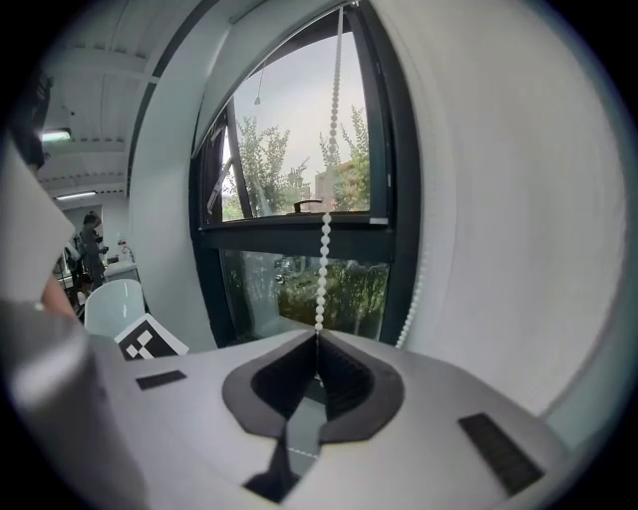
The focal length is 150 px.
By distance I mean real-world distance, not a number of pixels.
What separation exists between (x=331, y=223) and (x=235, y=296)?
710 millimetres

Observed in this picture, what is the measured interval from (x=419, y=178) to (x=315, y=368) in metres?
0.261

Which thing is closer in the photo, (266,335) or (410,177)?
(410,177)

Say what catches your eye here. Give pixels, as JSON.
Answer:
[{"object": "chain", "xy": [408, 325]}, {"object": "beads", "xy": [326, 230]}]

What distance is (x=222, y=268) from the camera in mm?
669

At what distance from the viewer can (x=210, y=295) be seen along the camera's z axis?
621mm

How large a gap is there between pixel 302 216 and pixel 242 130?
25.77 inches

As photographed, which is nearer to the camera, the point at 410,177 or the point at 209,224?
the point at 410,177

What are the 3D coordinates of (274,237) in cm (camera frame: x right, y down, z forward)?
(-12.1, -4.8, 37.5)

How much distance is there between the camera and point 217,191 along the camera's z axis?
583 millimetres

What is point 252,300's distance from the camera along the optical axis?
0.792 metres

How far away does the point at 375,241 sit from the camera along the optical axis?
0.279 meters

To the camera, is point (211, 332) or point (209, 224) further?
point (211, 332)

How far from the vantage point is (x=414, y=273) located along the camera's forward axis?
0.211 m

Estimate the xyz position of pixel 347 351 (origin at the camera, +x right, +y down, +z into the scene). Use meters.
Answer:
(0.014, 0.052, 0.074)

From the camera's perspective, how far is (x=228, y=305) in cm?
71.3

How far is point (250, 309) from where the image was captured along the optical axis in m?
0.814

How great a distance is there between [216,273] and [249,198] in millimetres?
399
